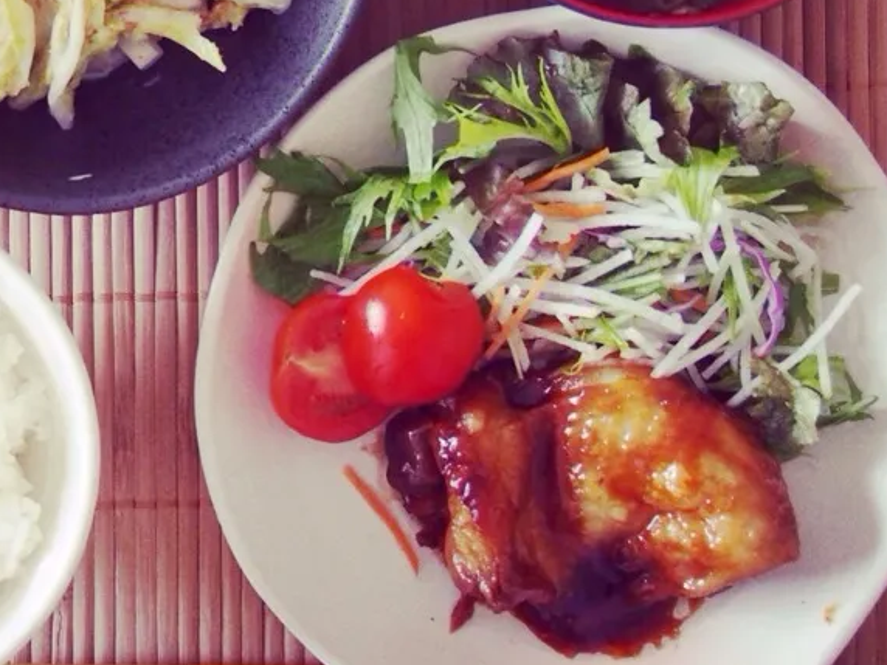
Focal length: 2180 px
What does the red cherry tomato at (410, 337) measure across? 3.3 centimeters.
